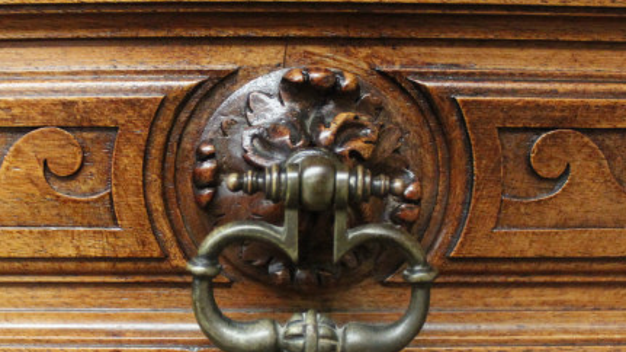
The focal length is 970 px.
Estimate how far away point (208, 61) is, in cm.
30.1
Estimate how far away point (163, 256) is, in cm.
31.0
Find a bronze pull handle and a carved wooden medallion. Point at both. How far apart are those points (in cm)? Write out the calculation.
Bronze pull handle: pixel (308, 326), depth ≈ 28.0 cm
Carved wooden medallion: pixel (324, 127), depth ≈ 29.6 cm
Offset in the image plane ≈ 6.0 cm
Depth offset = 29.6 - 28.0 = 1.6 cm
Straight-line distance = sqrt(offset in the image plane^2 + depth offset^2) = sqrt(6.0^2 + 1.6^2) = 6.2 cm
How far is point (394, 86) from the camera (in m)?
0.303
